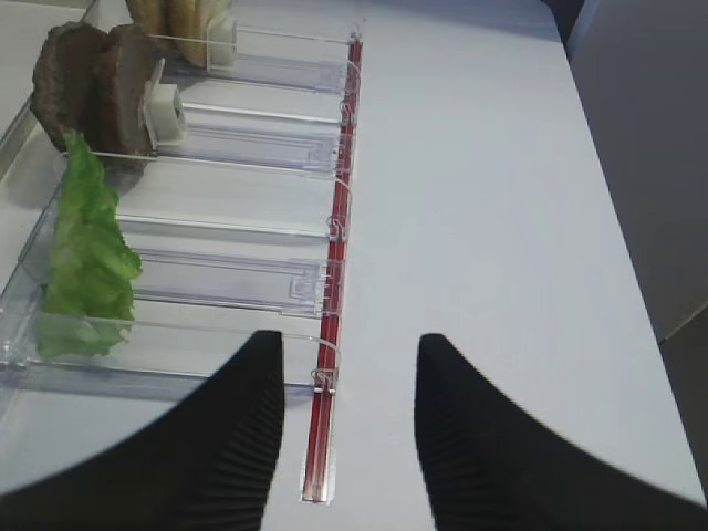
Compute the depth of pixel x=333, y=431 in camera coordinates. Give it in inches. Just the number. 11.5
the depth at the red strip at x=331, y=332? Give it in inches. Just the number. 12.6
is pixel x=91, y=31 nearer to camera compared to pixel x=690, y=42 yes
